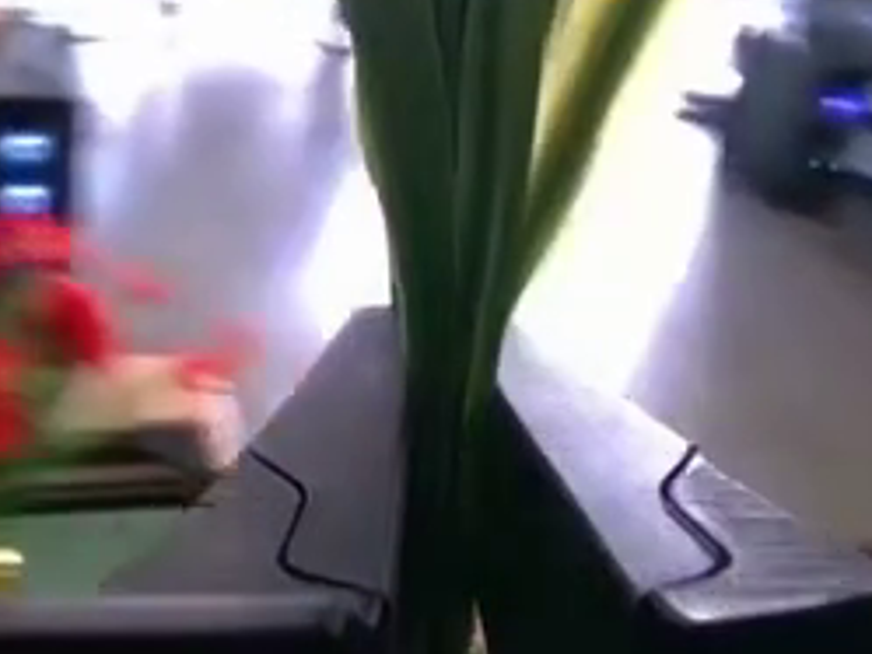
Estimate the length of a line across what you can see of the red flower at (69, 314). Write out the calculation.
Actual span ≈ 4.8 cm
Opposite edges: (42, 287), (109, 354)
Span in the image = √((109 − 42)² + (354 − 287)²) = 95 px
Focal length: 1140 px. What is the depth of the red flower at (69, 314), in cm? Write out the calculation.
Depth = focal length × actual span / span in the image = 1140 × 4.8 / 95 = 57.6 cm
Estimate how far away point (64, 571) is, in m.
0.741
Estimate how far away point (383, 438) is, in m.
0.077
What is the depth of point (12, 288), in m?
0.557
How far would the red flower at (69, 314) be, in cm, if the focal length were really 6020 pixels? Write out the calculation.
Depth = focal length × actual span / span in the image = 6020 × 4.8 / 95 = 304.2 cm
